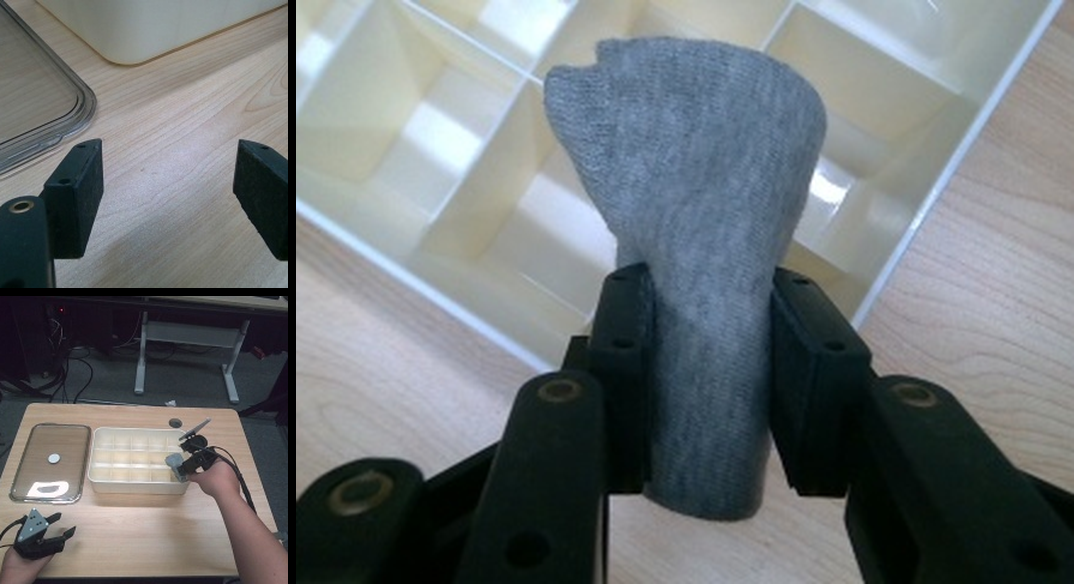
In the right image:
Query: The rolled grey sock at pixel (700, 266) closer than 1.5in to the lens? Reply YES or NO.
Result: NO
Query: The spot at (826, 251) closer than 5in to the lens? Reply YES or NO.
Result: NO
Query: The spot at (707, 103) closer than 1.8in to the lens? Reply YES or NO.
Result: NO
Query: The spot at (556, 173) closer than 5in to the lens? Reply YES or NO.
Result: NO
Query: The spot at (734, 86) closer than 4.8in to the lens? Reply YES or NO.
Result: YES
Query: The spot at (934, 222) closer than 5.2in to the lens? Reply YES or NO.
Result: NO
